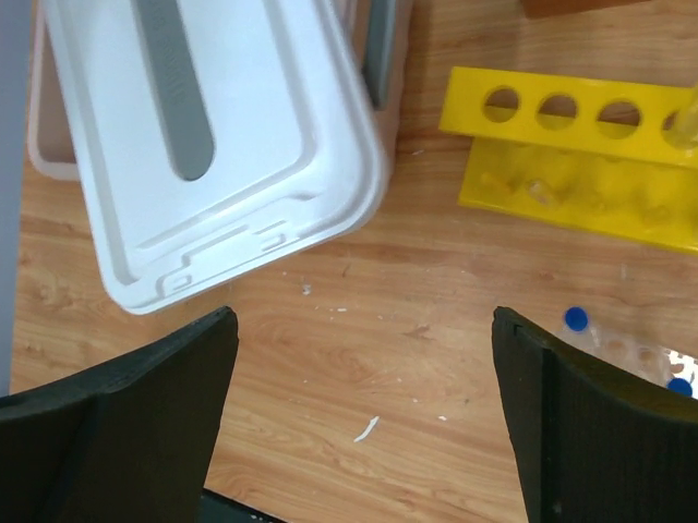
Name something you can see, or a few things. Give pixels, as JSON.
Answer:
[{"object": "yellow rack", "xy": [645, 174]}]

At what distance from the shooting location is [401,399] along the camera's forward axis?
15.51 inches

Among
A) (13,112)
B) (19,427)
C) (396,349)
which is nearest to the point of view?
(19,427)

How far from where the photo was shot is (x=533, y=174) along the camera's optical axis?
1.068ft

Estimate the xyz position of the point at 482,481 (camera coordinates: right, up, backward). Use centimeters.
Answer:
(10.5, -17.2, -36.0)

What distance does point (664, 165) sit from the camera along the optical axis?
227 millimetres

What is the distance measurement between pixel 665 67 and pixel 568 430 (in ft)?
1.04

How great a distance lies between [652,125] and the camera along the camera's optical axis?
0.741 feet

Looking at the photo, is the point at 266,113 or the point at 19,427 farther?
the point at 266,113

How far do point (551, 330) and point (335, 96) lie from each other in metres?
0.23

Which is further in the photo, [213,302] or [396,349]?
[213,302]

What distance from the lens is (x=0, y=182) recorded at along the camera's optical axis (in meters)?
0.69

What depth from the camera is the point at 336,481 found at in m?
0.42

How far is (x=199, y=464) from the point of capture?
0.397ft

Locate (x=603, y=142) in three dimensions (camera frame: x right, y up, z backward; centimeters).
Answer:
(13.5, 6.3, -23.7)

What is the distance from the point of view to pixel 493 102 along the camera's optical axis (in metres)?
0.29

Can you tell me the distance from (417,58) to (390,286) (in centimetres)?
19.2

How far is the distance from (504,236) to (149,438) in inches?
12.04
